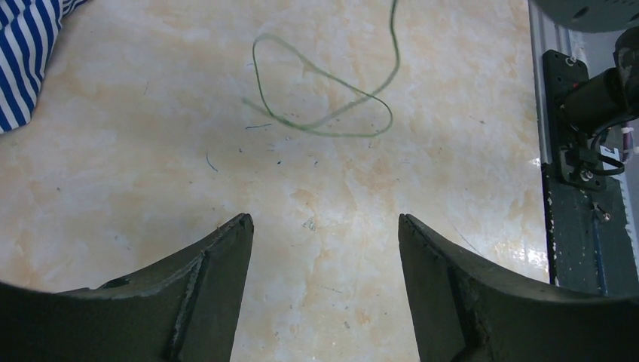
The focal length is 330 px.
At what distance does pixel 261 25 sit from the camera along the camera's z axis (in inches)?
13.15

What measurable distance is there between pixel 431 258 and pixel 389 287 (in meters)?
0.200

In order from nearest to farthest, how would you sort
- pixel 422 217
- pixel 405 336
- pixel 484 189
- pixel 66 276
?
pixel 66 276, pixel 405 336, pixel 422 217, pixel 484 189

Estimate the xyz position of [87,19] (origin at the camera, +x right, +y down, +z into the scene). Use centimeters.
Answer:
(-20.9, -14.1, 28.2)

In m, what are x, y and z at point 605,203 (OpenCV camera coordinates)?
(0.343, 0.027, 0.393)

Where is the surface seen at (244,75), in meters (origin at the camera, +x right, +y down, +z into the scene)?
(-0.077, -0.101, 0.310)

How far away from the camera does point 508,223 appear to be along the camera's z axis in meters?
0.349

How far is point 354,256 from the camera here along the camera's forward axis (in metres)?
0.288

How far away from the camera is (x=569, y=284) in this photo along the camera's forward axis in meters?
0.345

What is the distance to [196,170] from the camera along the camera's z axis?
271 mm

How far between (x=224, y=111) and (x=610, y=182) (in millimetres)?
472

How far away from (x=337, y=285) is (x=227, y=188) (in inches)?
4.86

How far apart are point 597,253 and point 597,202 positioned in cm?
6.3

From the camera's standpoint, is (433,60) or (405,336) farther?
(433,60)

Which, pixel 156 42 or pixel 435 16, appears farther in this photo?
pixel 435 16

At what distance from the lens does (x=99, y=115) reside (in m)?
0.261

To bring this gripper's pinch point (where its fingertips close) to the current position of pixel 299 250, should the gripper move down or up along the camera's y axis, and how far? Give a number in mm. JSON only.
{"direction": "down", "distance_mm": 39}

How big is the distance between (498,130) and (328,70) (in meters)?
0.216

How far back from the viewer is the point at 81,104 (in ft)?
0.853

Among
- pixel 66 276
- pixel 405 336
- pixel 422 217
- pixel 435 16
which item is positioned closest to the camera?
pixel 66 276

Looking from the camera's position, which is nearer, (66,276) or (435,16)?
(66,276)

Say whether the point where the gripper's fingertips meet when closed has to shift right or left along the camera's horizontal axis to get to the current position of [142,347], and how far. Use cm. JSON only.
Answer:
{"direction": "left", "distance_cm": 3.5}

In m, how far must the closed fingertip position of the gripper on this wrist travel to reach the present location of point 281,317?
0.142

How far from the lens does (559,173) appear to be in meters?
0.385

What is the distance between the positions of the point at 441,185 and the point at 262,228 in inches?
7.42

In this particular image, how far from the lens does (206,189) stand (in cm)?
26.9

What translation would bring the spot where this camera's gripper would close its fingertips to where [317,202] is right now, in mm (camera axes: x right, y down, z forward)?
(-6, 0, 144)
